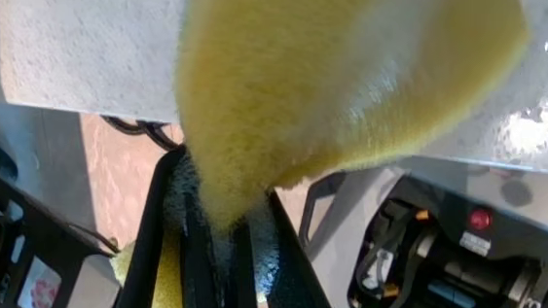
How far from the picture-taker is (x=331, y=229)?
117.4 cm

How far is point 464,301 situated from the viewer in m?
1.092

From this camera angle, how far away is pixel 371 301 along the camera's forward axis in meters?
1.194

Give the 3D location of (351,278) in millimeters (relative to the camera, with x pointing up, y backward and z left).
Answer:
(-233, -1201, -139)

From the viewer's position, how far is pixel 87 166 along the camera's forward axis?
197.9 centimetres

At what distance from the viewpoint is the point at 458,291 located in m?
1.104

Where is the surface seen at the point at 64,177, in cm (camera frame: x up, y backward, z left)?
(-7.8, -206.7, 71.9)

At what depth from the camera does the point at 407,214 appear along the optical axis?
1140 millimetres

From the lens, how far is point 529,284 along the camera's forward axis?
107.3 cm

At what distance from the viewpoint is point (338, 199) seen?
1.167 m

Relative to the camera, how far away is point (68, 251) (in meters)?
0.595

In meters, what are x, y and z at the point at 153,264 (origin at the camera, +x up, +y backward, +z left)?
(-0.020, -0.112, 0.022)
